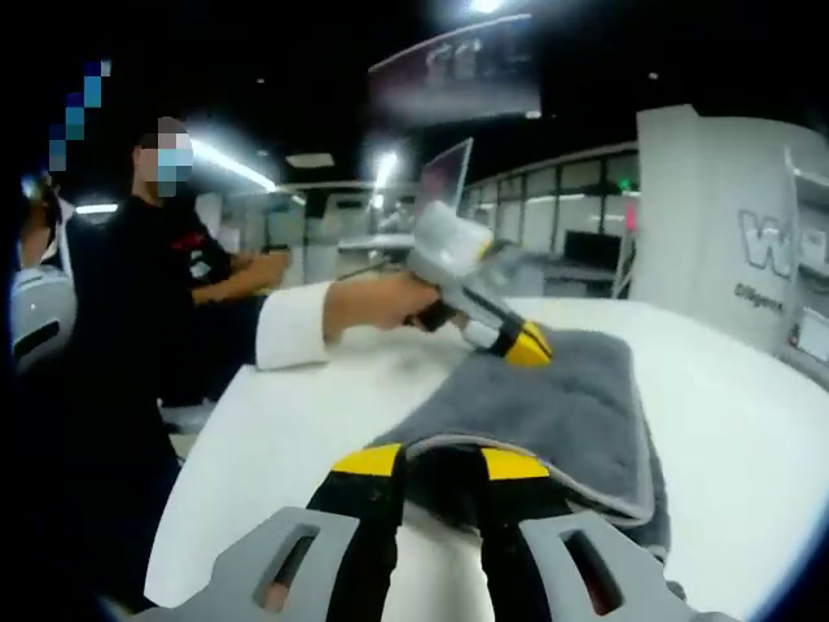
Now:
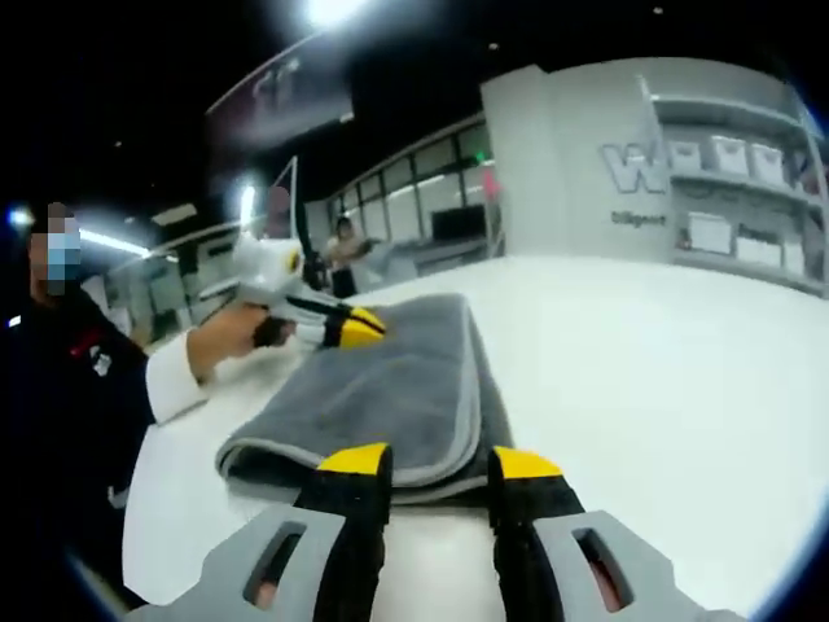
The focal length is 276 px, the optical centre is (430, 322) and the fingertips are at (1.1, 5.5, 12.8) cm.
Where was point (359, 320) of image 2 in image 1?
[530, 336]
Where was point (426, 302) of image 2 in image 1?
[593, 339]
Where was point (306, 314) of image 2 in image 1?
[482, 312]
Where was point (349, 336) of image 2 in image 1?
[519, 350]
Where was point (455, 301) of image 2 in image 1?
[622, 347]
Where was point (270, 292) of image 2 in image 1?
[450, 275]
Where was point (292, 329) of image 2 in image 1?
[460, 322]
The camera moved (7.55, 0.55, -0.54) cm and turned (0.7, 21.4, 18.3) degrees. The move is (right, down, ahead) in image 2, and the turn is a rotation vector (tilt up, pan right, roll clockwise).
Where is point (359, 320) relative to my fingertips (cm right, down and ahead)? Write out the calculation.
In image 1: (530, 336)
Lens distortion: too large to triangulate
Depth ≈ 30.1 cm
Right of the camera ≈ -8.0 cm
Down from the camera ≈ -0.2 cm
From the fingertips = (right, down, depth) - fingertips = (-8.0, -0.2, 30.1) - (1.1, 5.5, 12.8) = (-9.1, -5.7, 17.3) cm
Would the fingertips close on that exact spot? no
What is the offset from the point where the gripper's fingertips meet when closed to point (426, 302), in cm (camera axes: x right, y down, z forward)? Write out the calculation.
In image 1: (593, 339)
Lens distortion: too large to triangulate
Depth ≈ 36.1 cm
Right of the camera = (x - centre x) · depth / focal length = (426 - 430) · 36.1 / 276 = -0.5 cm
Down from the camera = (y - centre y) · depth / focal length = (302 - 322) · 36.1 / 276 = -2.6 cm
From the fingertips = (right, down, depth) - fingertips = (-0.5, -2.6, 36.1) - (1.1, 5.5, 12.8) = (-1.6, -8.1, 23.3) cm
Would the fingertips close on that exact spot? no
